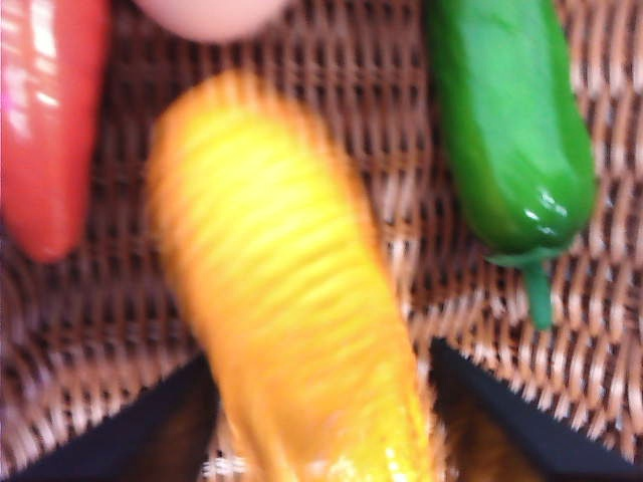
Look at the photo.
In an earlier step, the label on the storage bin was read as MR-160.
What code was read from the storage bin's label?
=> MR-160
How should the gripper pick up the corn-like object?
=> Close the jaws gently on both sides around its middle and check the grip before lifting.
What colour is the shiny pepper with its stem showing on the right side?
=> Green
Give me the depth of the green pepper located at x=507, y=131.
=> In camera coordinates, the green pepper located at x=507, y=131 has a depth of 108 millimetres.
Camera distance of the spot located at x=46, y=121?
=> Along the camera's viewing axis, the spot located at x=46, y=121 is 93 millimetres out.
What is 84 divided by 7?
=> 84 divided by 7 is 12.
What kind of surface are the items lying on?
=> Brown woven wicker
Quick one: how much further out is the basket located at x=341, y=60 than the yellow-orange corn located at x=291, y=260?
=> Along the optical axis, the basket located at x=341, y=60 is offset behind the yellow-orange corn located at x=291, y=260 by 37 millimetres.
